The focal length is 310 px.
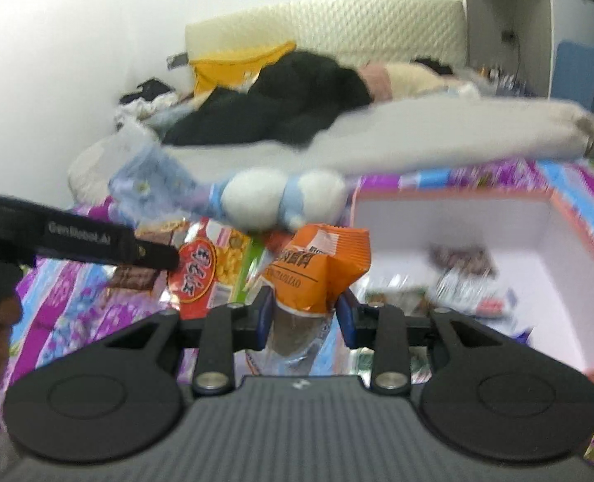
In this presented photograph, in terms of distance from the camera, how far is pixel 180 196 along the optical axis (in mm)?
560

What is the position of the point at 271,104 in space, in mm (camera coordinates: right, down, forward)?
(-74, -382, 796)

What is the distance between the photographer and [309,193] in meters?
0.49

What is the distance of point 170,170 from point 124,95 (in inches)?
63.54

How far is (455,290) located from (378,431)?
1.201ft

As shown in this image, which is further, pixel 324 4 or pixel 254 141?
pixel 324 4

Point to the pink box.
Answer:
[578,232]

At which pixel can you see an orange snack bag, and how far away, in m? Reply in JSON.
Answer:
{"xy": [323, 269], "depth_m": 0.126}

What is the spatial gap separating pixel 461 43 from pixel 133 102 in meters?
2.11

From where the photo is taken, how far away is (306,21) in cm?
147.1

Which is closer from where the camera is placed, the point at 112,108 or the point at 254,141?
the point at 254,141

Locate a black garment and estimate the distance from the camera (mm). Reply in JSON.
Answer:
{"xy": [281, 100], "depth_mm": 822}

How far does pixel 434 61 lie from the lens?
4.116ft

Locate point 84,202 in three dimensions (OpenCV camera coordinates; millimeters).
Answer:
(-648, -105, 759)

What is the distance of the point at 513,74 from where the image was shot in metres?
1.46

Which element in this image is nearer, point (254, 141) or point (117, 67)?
point (254, 141)

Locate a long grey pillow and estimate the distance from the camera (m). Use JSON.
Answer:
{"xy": [442, 129], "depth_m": 0.679}

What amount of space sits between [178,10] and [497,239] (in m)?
2.16

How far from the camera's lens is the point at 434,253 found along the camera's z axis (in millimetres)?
453

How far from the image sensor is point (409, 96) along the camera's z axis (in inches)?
39.98

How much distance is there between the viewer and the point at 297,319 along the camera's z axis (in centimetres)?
12.4
